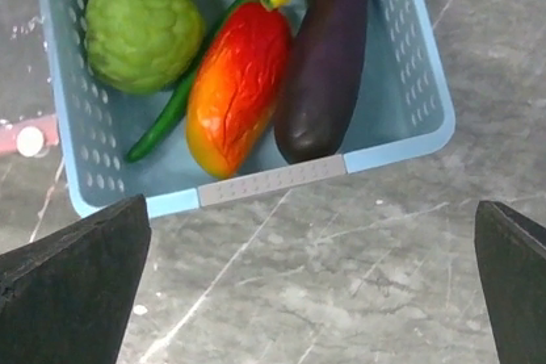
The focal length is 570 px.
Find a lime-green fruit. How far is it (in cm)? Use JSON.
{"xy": [139, 32], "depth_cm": 32.6}
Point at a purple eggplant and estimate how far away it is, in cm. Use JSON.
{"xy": [328, 50], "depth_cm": 34.0}
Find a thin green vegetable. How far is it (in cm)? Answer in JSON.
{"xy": [175, 108], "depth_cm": 37.3}
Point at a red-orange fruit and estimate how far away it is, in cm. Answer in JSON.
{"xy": [236, 83], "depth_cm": 34.7}
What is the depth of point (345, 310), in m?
0.374
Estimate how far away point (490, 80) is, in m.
0.404
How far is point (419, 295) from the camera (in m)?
0.377
